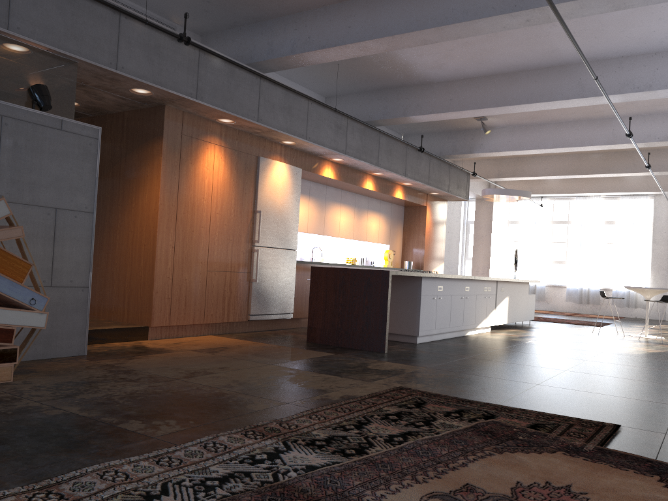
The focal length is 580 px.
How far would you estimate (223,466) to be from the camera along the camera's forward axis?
2580mm

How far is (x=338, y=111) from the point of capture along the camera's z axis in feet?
28.1

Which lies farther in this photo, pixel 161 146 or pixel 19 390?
pixel 161 146

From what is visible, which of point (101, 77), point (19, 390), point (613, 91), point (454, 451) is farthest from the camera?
point (613, 91)

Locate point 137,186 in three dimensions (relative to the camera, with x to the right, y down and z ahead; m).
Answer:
(-2.62, -0.90, 6.85)

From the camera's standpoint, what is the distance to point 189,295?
7.06 meters

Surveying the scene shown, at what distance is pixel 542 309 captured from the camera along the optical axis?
758 inches

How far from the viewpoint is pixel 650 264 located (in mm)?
17680

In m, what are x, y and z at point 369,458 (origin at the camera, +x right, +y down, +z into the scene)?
(0.05, 0.94, 2.79)

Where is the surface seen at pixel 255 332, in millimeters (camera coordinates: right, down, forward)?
(-1437, 965, 8050)

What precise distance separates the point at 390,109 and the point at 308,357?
16.5ft

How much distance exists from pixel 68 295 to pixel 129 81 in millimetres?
2238

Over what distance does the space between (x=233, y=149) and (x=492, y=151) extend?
593 centimetres

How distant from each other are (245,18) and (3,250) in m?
4.36

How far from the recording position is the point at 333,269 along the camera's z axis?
7145 mm

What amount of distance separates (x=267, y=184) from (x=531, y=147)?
5647 mm

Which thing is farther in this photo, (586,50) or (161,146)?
(586,50)

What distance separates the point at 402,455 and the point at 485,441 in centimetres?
59

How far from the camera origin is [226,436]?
2.97m

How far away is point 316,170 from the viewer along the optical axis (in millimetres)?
9164

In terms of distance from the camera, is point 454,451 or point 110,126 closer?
point 454,451

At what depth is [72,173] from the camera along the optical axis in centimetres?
523

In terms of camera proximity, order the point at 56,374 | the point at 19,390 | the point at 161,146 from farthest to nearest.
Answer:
the point at 161,146, the point at 56,374, the point at 19,390
